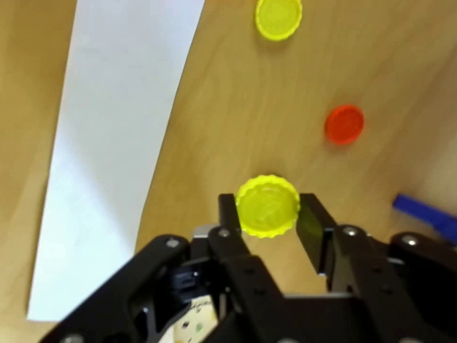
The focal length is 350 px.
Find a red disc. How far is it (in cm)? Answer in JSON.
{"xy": [344, 125], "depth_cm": 27.4}
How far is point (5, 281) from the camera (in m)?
0.28
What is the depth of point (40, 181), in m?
0.25
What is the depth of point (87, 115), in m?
0.24
